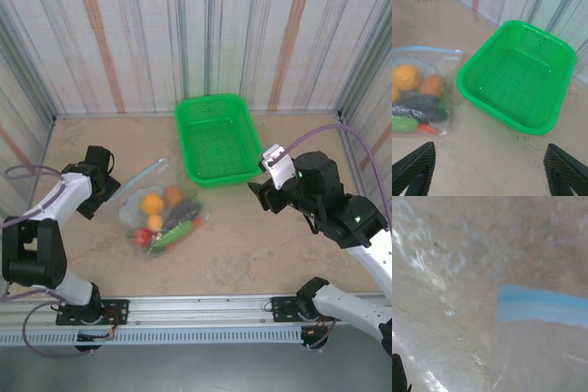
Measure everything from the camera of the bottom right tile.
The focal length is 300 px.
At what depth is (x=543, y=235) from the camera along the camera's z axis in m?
0.155

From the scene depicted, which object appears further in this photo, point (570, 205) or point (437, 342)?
point (437, 342)

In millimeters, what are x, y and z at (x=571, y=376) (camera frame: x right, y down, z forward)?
(46, 46, 168)

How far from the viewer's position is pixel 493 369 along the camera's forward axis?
17.2 centimetres

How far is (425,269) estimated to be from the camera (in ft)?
0.540

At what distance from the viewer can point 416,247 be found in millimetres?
163

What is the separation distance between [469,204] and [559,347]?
3.60 inches

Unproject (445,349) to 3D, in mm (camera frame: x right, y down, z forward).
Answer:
(-23, 29, 172)

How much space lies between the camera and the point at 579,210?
0.492 ft

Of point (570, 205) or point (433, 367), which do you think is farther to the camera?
point (433, 367)

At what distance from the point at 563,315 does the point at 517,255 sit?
0.041m

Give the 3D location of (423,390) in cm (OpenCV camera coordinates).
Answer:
(-3.5, 5.2, 17.8)

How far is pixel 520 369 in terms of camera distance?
0.170m

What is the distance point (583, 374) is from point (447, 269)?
3.74 inches

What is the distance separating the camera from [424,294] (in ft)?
0.548

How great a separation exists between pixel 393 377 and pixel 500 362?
0.261ft

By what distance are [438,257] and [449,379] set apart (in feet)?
0.220

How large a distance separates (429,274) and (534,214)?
0.209 ft

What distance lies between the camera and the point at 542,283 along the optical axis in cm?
16.0

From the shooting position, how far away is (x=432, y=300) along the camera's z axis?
167mm
